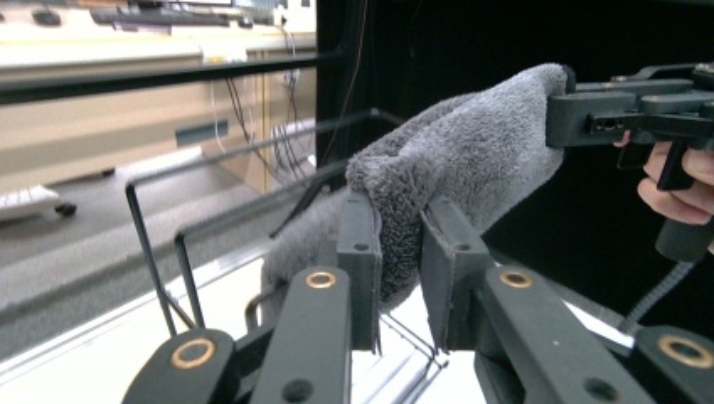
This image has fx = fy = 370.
Am I right that pixel (x=463, y=51) is closer to the camera than pixel (x=76, y=207), or not? Answer in JSON.

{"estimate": true}

How far does the camera sit from pixel (x=297, y=78) in m? Answer in JSON.

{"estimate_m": 1.60}

Work out how far pixel (x=480, y=37) is from pixel (x=297, y=78). I need it in m. Answer in JSON.

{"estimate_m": 0.79}

From this vantage point, how far off is pixel (x=359, y=26) in m? Answer in JSON.

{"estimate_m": 1.27}

Tell me how far into the scene pixel (x=378, y=31) sits, measured from the camera. I need it in m. Answer in JSON.

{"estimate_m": 1.35}

How long would a straight line from pixel (x=359, y=26) to pixel (x=448, y=51) be in m? Answer in JSON.

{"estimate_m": 0.32}

Could you check if pixel (x=448, y=51) is closer to the camera than 0.9 m? Answer in JSON.

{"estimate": false}

Using depth, how far is pixel (x=378, y=31) from pixel (x=76, y=207) in m? Answer in JSON.

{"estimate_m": 1.42}

